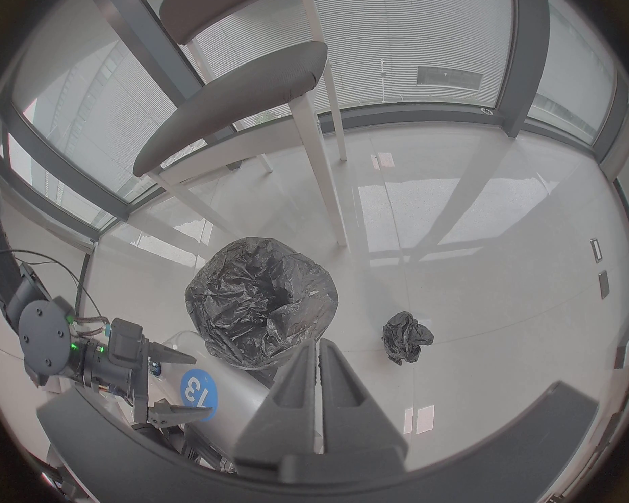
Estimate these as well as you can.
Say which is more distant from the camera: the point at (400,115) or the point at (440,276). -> The point at (400,115).
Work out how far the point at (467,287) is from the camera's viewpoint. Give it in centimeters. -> Roughly 36.3 cm.
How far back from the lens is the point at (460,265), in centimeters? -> Roughly 38.7 cm.
